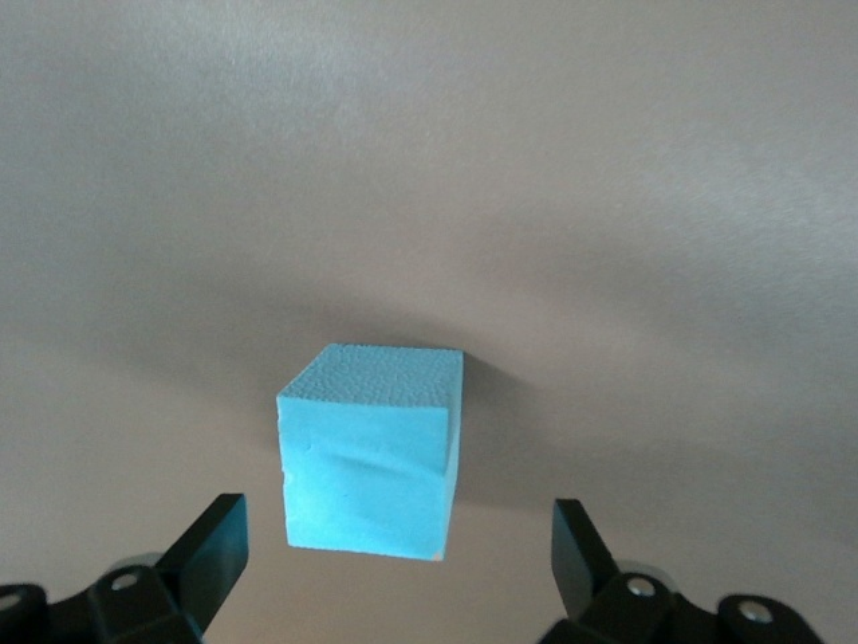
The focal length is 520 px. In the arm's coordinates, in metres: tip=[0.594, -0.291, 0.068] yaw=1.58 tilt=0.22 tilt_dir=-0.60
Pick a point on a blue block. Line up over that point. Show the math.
Blue block: pixel (373, 448)
Spot straight below the gripper: (408, 496)
Gap right in the image ~ -0.012 m
Gap up in the image ~ 0.018 m
Image right, in the arm's axes = (cos(yaw), sin(yaw)) = (cos(1.58), sin(1.58)) = (-0.009, 1.000)
Image up, in the arm's axes = (-sin(yaw), cos(yaw)) = (-1.000, -0.009)
Move = gap right * image right + gap up * image up = -0.012 * (-0.009, 1.000) + 0.018 * (-1.000, -0.009) = (-0.018, -0.012) m
New position = tip + move = (0.594, -0.291) + (-0.018, -0.012) = (0.576, -0.303) m
Length of the move = sqrt((-0.018)**2 + (-0.012)**2) = 0.022 m
Already lined up (within 0.02 m)? 0.022 >= 0.02, so no
